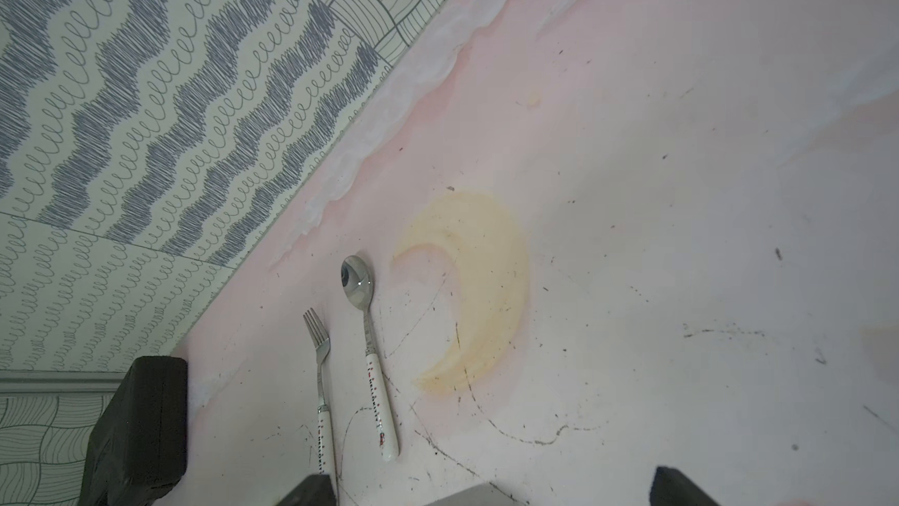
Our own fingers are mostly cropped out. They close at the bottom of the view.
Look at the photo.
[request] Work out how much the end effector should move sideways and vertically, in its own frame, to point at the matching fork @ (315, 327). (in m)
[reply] Left: 0.187 m, down: 0.109 m
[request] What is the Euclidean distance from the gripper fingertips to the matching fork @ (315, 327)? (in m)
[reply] Around 0.332 m
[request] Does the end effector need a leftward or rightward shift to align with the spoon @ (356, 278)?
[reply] Left
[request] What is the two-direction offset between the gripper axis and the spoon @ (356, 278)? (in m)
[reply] Left: 0.125 m, down: 0.046 m
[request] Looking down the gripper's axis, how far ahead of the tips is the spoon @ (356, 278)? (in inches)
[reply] Around 9.1 in
